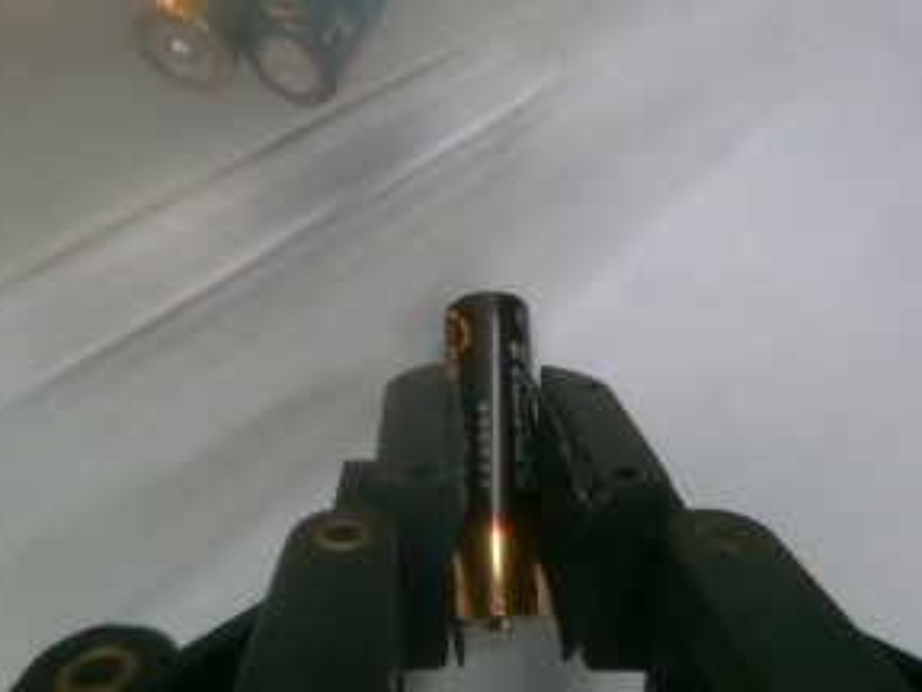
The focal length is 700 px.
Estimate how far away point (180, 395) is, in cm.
10.9
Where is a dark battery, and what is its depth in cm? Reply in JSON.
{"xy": [497, 591], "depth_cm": 8.2}
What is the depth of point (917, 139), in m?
0.160
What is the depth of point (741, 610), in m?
0.059
